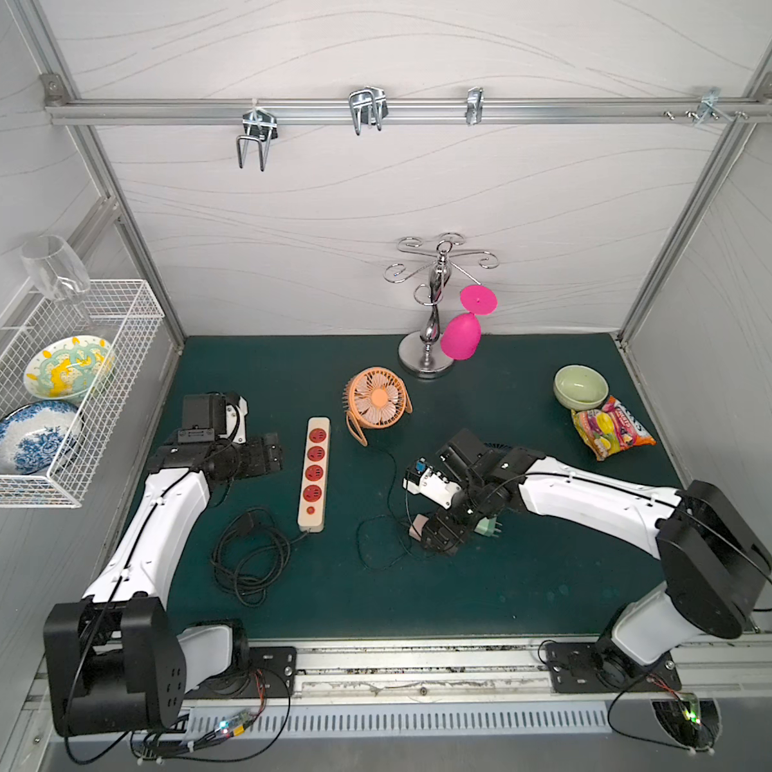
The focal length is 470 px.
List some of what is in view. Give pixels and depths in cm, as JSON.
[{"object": "clear glass cup", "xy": [47, 257], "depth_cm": 64.8}, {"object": "blue white patterned plate", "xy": [25, 439], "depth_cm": 63.9}, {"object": "pink plastic goblet", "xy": [460, 340], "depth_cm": 101.7}, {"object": "aluminium top rail", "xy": [58, 110], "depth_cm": 78.7}, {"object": "yellow green patterned plate", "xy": [71, 366], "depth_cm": 72.3}, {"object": "chrome cup holder stand", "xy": [423, 354], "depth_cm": 118.9}]
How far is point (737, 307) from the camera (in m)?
0.888
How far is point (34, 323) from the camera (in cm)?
71.7
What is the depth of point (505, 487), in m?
0.624
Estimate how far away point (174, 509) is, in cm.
51.9
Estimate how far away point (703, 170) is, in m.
0.939
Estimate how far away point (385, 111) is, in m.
0.794
